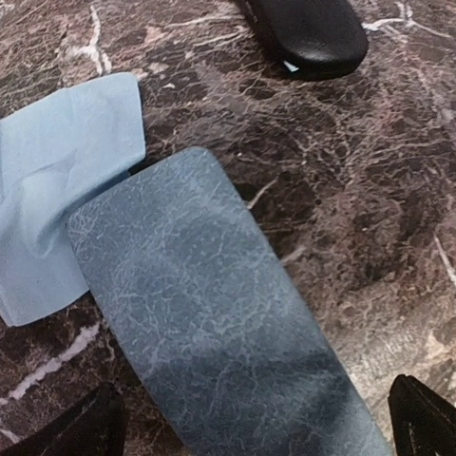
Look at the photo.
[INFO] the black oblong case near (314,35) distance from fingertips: 6.6 in
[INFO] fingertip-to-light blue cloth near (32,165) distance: 6.1 in
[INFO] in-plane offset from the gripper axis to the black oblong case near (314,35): 1.2 in right, 4.7 in up
